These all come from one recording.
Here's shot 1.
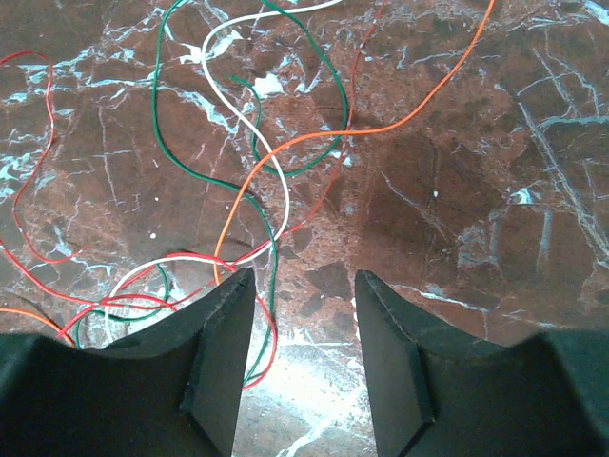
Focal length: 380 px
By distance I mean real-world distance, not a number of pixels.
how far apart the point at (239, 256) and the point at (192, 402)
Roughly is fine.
It comes to 17 centimetres.
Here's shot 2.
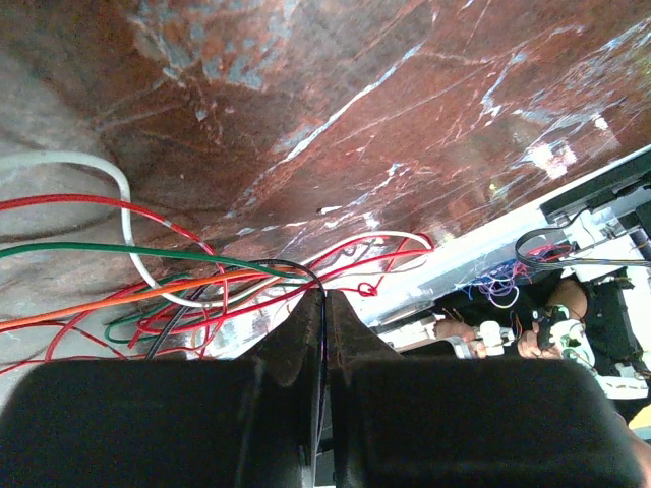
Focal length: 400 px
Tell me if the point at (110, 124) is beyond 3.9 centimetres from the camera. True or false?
true
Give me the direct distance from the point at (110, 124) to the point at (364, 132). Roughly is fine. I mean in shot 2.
Around 6 centimetres, point to point.
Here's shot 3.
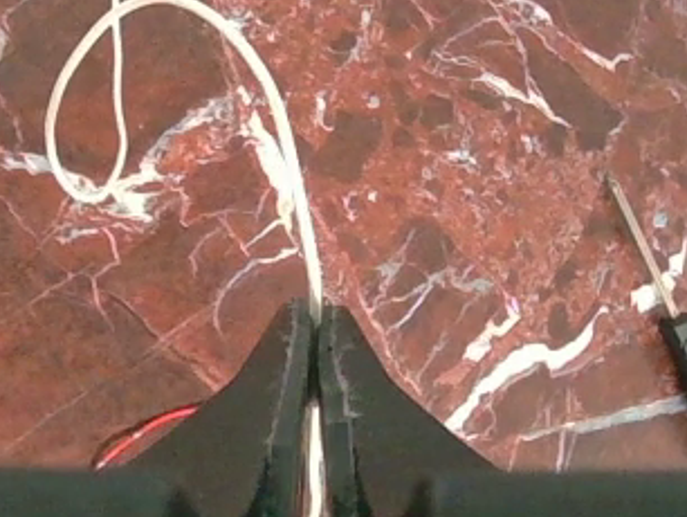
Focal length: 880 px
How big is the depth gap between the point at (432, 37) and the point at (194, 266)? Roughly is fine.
by 7 centimetres
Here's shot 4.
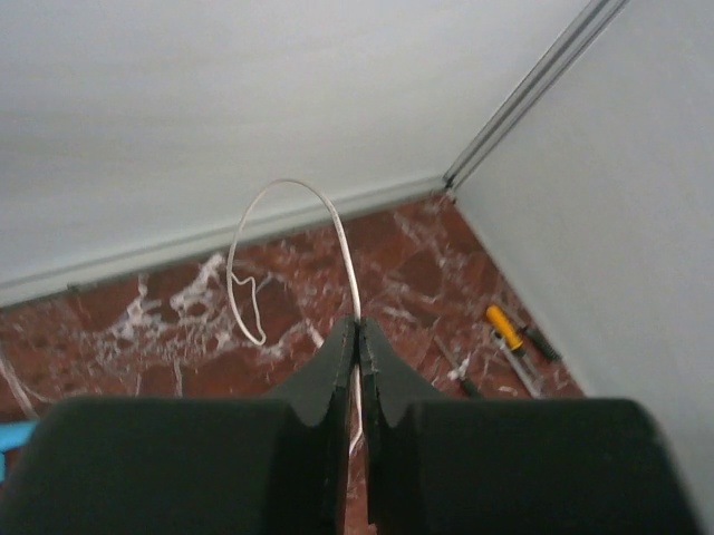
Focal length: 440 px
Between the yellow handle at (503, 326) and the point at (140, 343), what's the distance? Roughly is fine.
Around 50 centimetres.
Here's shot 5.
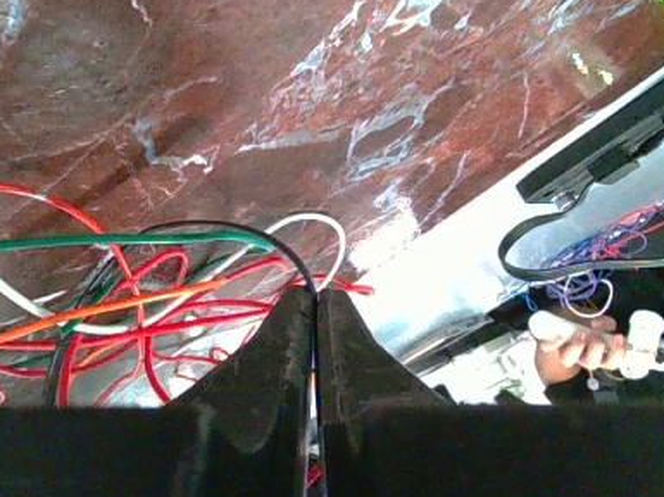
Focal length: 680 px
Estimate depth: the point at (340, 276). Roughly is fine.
Estimated at 32 centimetres.
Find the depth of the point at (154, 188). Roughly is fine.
15 centimetres from the camera.
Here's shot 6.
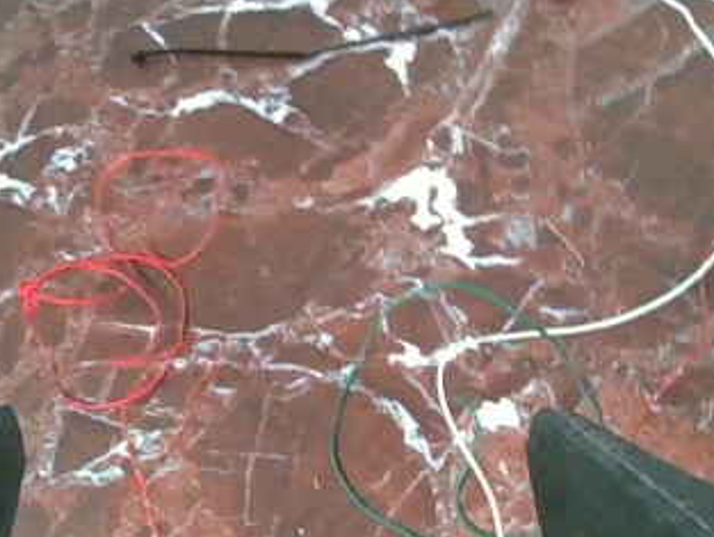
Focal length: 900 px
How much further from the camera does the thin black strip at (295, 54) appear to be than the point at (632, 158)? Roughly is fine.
11 centimetres more distance.
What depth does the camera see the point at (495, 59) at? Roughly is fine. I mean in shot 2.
I'd estimate 9 centimetres.
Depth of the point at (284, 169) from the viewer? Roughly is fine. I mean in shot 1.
Close to 24 centimetres.
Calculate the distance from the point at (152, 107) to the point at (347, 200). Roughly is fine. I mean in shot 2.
~9 centimetres
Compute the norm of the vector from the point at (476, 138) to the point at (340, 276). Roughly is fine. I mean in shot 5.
It's about 11 centimetres.
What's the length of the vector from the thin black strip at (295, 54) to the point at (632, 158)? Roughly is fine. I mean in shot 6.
Around 22 centimetres, point to point.
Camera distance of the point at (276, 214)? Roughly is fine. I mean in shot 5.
About 21 centimetres from the camera.
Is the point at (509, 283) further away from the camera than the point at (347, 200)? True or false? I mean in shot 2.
true
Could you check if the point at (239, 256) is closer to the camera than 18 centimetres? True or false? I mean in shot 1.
false
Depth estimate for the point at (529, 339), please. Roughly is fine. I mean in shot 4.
Around 69 centimetres.
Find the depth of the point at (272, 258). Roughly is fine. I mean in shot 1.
That's 24 centimetres.
